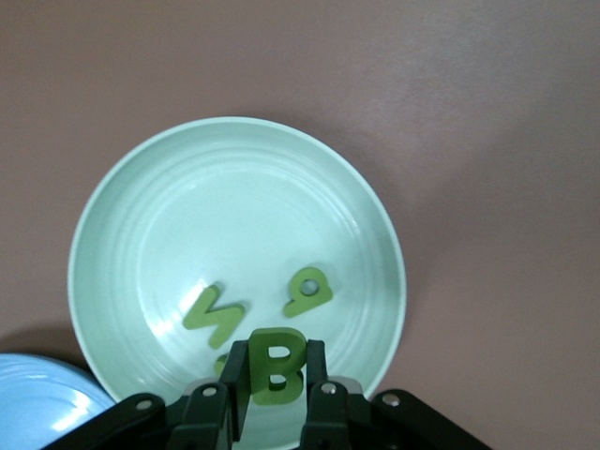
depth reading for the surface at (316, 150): 20.3 cm
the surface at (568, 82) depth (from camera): 21.4 cm
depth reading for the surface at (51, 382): 23.7 cm
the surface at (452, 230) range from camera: 22.4 cm
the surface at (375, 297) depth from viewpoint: 21.4 cm
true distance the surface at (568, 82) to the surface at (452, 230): 11.0 cm
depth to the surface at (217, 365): 22.9 cm
